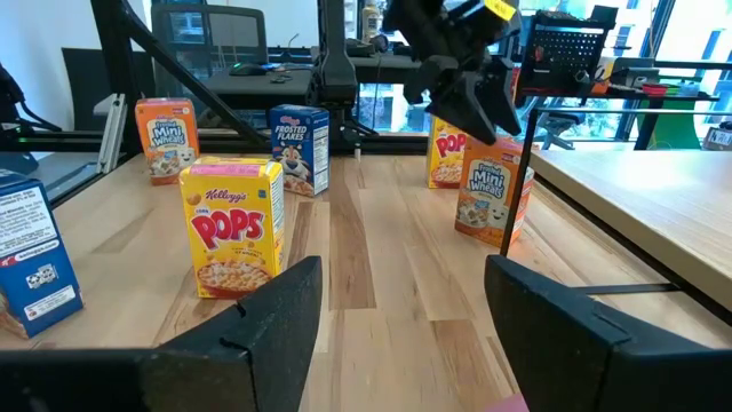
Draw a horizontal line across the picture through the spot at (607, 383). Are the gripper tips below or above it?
above

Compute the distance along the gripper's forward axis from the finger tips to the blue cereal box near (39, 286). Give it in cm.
around 15.0 cm

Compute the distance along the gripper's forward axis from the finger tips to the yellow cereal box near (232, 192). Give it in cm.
around 18.7 cm

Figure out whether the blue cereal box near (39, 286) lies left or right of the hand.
left

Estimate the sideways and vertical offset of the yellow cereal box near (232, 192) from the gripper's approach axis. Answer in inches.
left by 4.9 in, down by 1.5 in

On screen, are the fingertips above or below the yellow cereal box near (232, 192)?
below

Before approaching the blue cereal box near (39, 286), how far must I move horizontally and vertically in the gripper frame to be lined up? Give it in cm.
left by 27.1 cm, down by 10.4 cm

